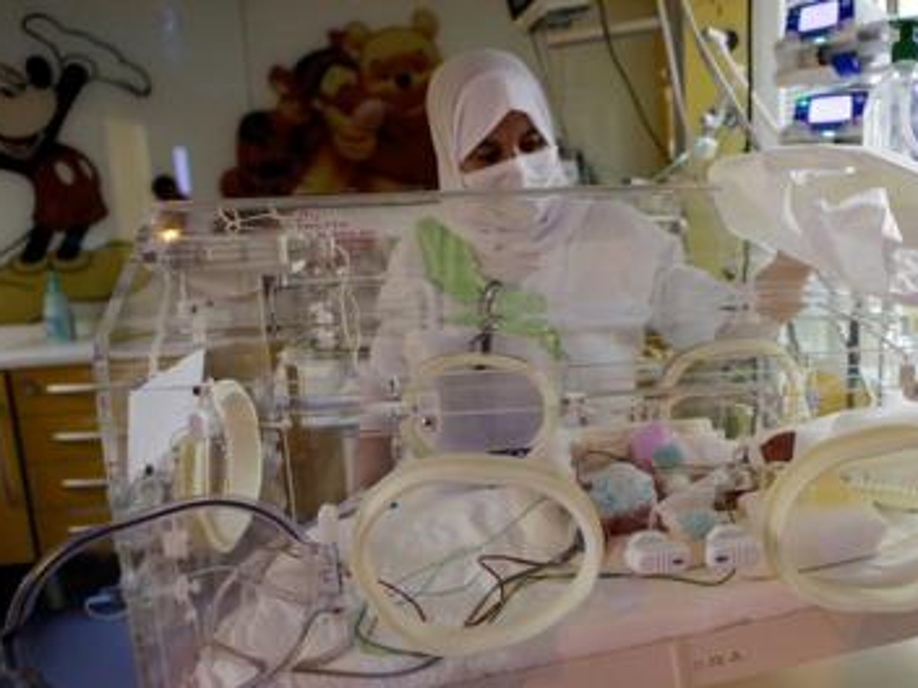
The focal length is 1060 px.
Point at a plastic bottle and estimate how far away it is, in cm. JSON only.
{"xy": [906, 102], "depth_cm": 159.4}
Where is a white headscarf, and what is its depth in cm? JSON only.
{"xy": [465, 129], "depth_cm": 165.5}
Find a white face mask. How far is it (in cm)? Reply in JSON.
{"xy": [515, 209], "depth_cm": 152.1}
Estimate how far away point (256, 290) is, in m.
1.387
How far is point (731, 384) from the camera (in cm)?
140.8
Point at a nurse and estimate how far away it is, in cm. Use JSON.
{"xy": [530, 259], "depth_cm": 157.7}
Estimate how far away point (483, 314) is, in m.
1.496
